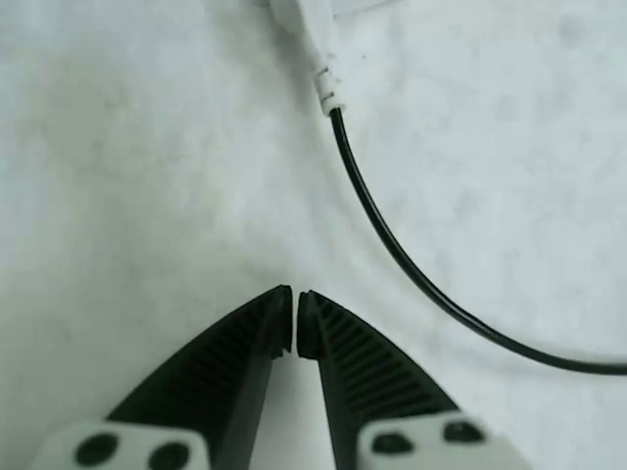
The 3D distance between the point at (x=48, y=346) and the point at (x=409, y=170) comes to 14.7 cm.
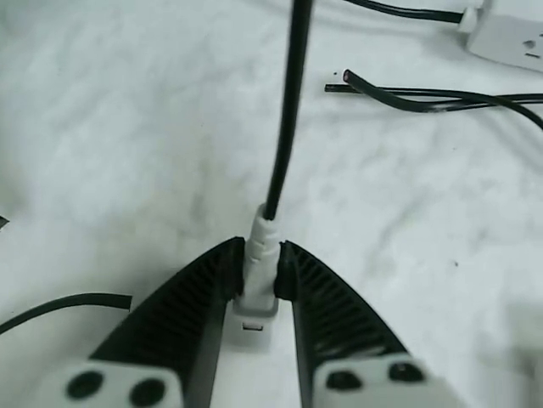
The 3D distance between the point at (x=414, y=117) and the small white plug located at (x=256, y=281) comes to 11.3 cm.
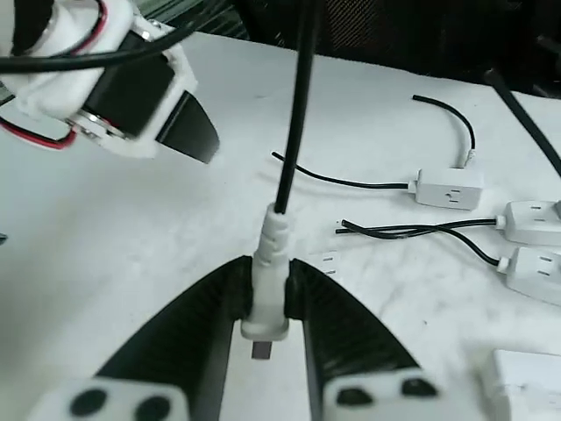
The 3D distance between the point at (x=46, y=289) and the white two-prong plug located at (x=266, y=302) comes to 29.5 cm.
